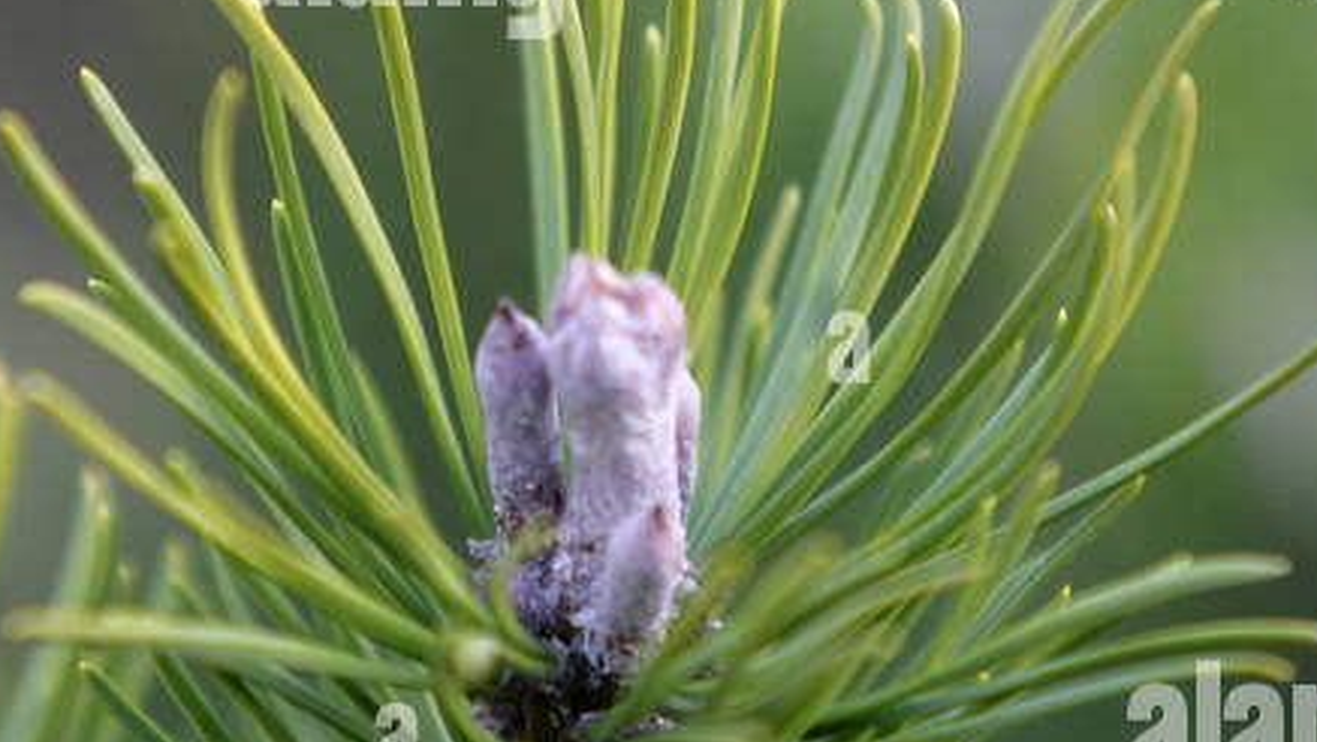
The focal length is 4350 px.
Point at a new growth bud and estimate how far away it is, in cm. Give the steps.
Pixel: (592, 456)
Endpoints: (580, 257), (601, 668)
Size in pixels = √((601 − 580)² + (668 − 257)²) = 412 px
True size ≈ 2.2 cm
Depth = focal length × true size ÷ size in pixels = 4350 × 2.2 ÷ 412 = 23.2 cm
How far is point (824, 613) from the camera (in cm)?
23.4
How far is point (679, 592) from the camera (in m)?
0.239
